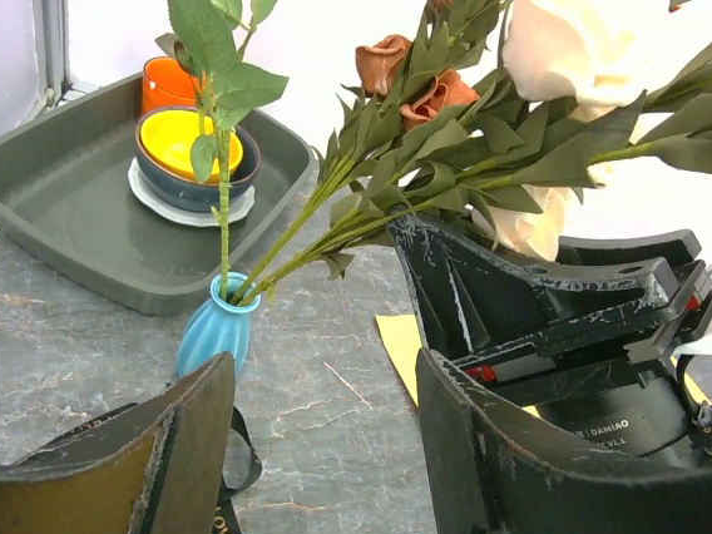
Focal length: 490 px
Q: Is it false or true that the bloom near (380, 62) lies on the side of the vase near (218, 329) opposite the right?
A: False.
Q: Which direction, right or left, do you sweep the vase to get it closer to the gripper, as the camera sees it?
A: Right.
